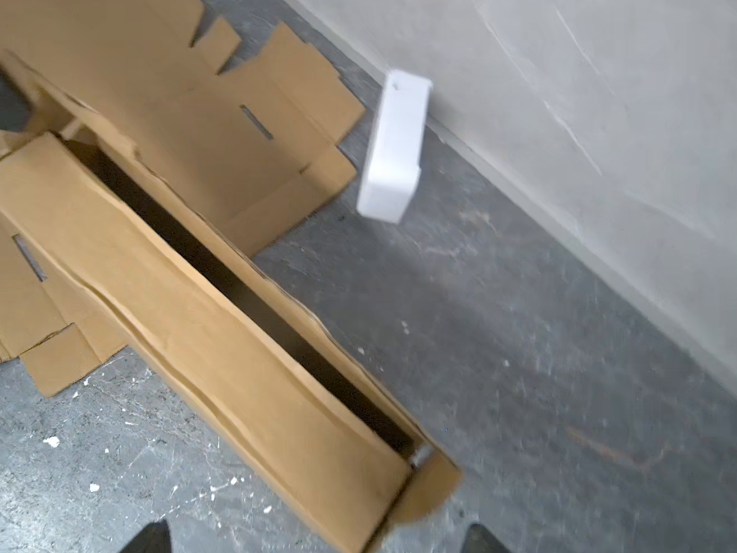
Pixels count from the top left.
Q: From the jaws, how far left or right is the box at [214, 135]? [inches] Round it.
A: left: 4
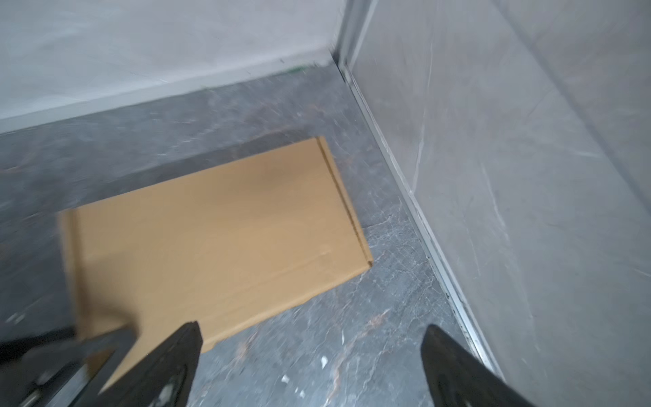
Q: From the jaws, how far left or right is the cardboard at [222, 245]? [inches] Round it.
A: left: 4
